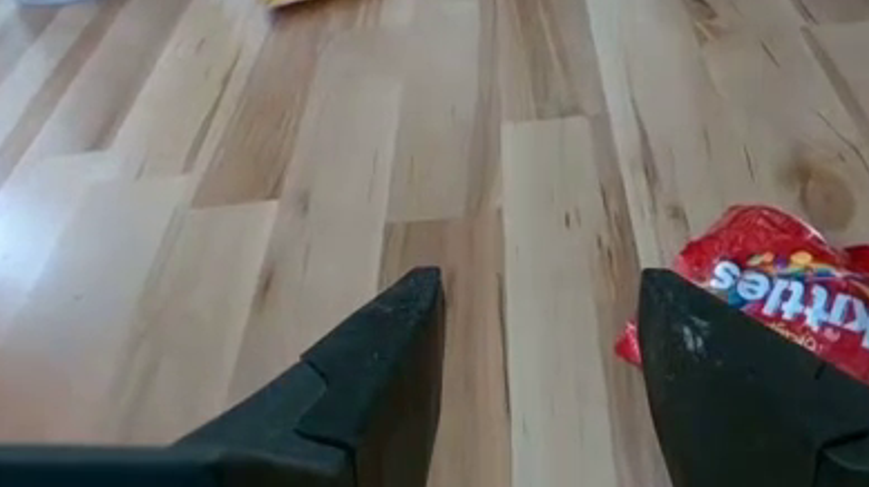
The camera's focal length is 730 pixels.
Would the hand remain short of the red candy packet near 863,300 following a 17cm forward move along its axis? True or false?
false
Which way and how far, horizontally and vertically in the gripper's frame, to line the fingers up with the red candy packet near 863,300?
right 9.4cm / down 4.3cm
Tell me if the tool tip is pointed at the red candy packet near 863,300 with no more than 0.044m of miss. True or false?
false
